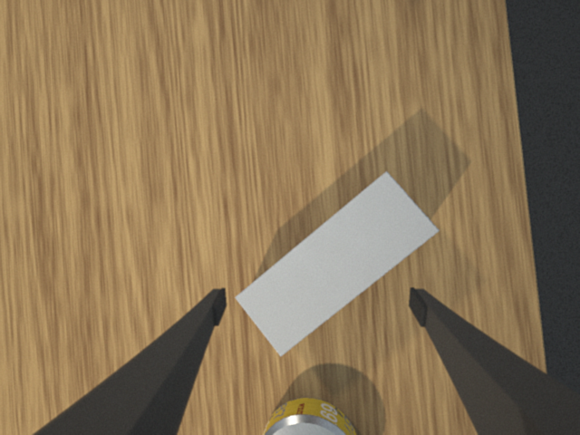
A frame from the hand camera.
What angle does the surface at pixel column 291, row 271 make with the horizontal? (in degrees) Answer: ~0 deg.
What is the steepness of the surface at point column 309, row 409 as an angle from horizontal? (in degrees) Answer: ~90 deg.
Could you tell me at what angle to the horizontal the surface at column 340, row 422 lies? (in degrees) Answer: ~89 deg.
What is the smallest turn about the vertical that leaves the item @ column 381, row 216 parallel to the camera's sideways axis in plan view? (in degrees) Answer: ~40 deg.
